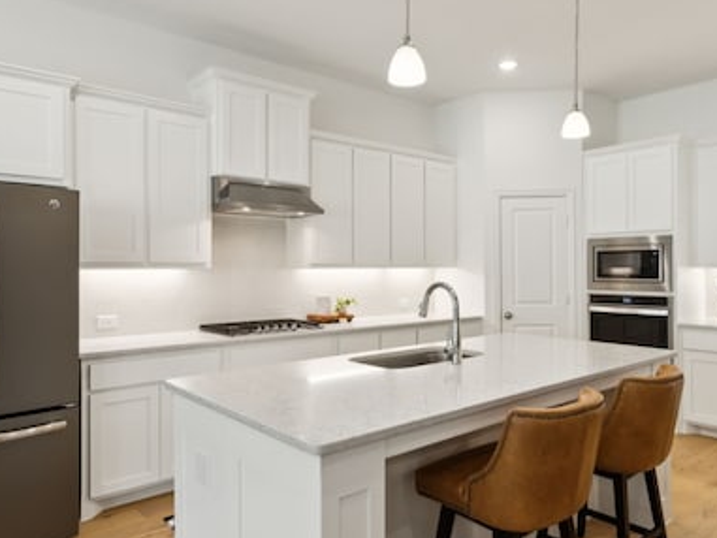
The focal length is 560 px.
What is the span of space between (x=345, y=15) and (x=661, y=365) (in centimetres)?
283

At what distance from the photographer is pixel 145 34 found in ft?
13.0

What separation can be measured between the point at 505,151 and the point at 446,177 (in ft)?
1.99

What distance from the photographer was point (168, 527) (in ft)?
10.4

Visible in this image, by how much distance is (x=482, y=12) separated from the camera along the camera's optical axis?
11.7 feet

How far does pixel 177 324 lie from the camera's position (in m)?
4.13

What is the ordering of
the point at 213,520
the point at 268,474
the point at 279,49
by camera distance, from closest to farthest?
1. the point at 268,474
2. the point at 213,520
3. the point at 279,49

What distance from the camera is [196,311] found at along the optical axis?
4.22 metres

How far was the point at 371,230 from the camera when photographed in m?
4.91

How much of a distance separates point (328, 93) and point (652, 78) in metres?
2.87

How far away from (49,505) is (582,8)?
412 centimetres

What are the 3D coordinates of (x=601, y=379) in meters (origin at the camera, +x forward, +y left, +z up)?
(2.54, -1.12, -0.50)

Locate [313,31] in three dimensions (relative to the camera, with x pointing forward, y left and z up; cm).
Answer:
(395, 31, 167)

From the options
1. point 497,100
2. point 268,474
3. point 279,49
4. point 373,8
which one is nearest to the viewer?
point 268,474

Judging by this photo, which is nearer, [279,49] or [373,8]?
[373,8]

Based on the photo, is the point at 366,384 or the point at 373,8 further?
the point at 373,8

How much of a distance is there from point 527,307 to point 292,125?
2.68 m

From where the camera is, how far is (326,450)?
151 centimetres

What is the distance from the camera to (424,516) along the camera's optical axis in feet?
7.50

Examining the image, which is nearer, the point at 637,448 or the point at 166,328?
the point at 637,448

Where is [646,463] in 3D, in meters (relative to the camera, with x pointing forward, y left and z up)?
(2.32, -1.22, -0.82)

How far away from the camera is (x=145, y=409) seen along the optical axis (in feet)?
11.3

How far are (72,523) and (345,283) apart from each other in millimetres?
2750
